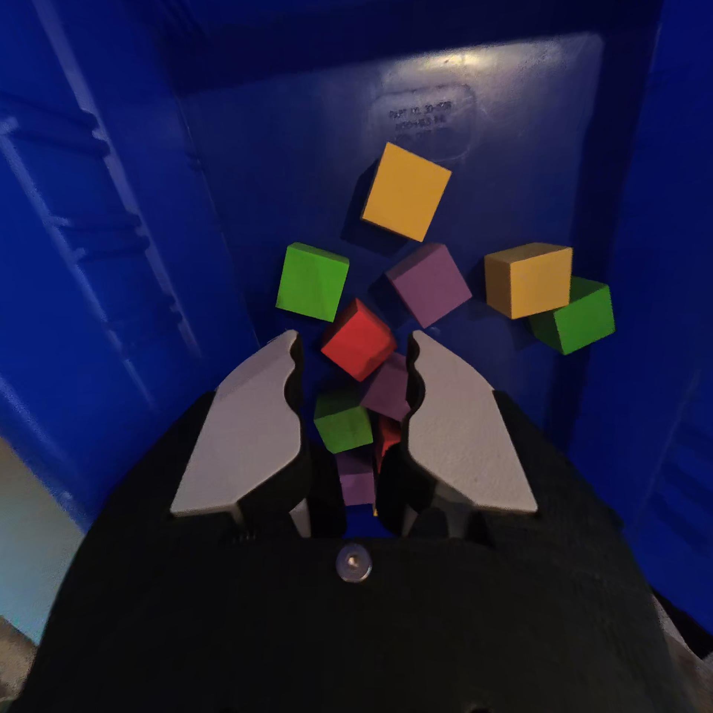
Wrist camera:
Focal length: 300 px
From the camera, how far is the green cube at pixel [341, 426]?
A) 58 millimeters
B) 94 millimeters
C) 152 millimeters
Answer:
C
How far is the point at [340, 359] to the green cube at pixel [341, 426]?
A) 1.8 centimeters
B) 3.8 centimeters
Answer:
B
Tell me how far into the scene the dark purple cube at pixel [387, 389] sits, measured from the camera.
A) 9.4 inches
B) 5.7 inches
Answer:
B
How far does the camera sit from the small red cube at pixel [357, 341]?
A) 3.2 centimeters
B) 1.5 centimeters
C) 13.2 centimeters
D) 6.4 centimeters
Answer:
C
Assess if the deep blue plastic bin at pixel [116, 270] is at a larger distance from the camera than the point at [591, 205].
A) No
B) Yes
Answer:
A
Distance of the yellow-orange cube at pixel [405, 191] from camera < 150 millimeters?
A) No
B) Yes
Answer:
B
